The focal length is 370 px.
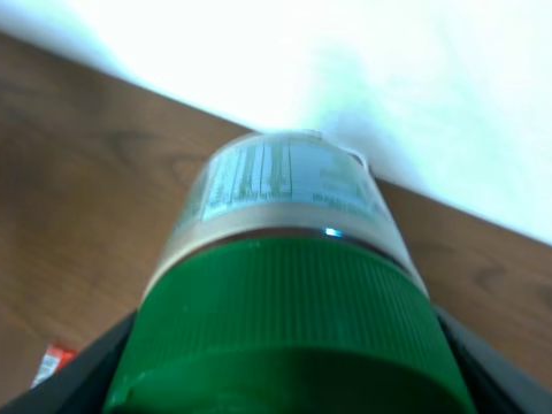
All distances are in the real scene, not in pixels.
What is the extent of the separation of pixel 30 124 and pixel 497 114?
57.7 cm

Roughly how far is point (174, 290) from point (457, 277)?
495 mm

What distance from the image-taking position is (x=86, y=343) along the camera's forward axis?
0.39 metres

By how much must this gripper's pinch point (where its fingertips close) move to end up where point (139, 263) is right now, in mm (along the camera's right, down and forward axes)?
(-161, 32, 345)

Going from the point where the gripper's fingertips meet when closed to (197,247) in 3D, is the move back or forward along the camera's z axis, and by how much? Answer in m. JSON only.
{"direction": "back", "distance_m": 0.023}

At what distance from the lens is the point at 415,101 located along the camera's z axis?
0.41m

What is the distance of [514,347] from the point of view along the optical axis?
452 millimetres

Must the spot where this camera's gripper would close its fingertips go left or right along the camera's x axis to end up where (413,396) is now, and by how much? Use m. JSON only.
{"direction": "right", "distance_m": 0.019}

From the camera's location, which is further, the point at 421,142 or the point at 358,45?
the point at 421,142

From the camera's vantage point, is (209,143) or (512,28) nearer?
(512,28)

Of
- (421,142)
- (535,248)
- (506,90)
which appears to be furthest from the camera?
(535,248)

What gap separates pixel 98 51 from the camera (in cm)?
54.2

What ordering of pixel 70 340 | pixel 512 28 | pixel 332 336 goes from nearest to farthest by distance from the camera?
1. pixel 332 336
2. pixel 512 28
3. pixel 70 340

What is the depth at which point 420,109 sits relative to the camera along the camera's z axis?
16.49 inches

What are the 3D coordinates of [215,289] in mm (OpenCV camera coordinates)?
(-10, 13, 61)

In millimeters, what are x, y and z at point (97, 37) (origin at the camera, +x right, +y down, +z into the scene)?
(-250, -238, 520)

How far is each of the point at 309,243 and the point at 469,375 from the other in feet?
0.12

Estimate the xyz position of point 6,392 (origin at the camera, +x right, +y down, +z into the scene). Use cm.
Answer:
(-26.5, 18.2, 36.6)

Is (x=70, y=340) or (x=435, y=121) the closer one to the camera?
(x=70, y=340)

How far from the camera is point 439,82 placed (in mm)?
381

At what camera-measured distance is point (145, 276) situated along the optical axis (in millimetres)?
434

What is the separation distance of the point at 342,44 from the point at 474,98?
148mm

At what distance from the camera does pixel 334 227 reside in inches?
2.87

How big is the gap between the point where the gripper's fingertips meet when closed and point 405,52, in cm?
35.4

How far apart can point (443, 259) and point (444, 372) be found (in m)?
0.48

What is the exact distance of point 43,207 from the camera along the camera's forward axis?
17.89 inches

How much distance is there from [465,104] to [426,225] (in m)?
0.18
